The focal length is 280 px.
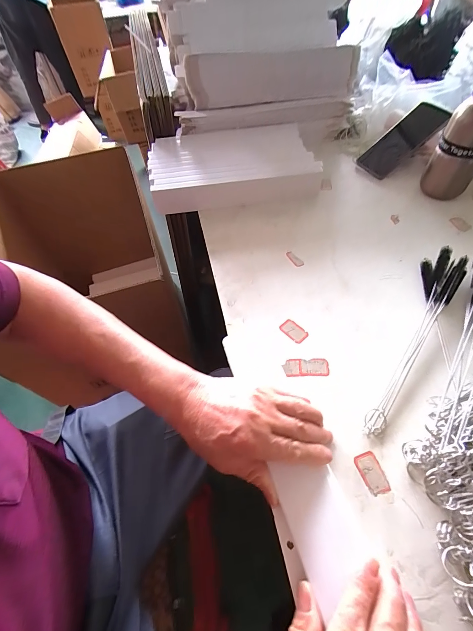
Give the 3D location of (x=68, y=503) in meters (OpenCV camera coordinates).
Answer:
(-0.156, 0.175, 0.262)

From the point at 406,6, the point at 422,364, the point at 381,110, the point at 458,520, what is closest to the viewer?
the point at 458,520

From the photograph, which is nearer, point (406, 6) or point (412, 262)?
point (412, 262)

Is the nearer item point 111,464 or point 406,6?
point 111,464

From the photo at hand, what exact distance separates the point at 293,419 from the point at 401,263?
31.0cm

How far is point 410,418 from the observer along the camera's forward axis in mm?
306

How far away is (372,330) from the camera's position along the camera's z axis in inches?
14.49

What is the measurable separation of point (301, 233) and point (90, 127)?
1.947 meters

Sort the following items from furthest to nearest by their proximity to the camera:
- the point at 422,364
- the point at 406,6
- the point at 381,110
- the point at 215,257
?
the point at 406,6, the point at 381,110, the point at 215,257, the point at 422,364

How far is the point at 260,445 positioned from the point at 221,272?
27.4cm

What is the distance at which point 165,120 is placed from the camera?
633 mm

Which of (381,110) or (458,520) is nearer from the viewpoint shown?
(458,520)

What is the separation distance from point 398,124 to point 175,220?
25.02 inches

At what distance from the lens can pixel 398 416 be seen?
30.6 cm

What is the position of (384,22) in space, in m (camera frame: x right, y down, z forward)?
(0.361, -0.716, 0.685)

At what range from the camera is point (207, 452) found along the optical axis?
0.881 feet

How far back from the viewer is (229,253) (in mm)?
475

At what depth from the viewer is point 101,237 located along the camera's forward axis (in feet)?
3.748

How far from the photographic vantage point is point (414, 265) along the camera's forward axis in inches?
16.58

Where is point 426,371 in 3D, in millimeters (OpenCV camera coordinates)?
(224, 66, 330)

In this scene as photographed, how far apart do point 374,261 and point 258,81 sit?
469 mm

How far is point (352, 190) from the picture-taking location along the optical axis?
1.766ft

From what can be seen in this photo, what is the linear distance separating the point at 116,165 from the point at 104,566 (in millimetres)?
947
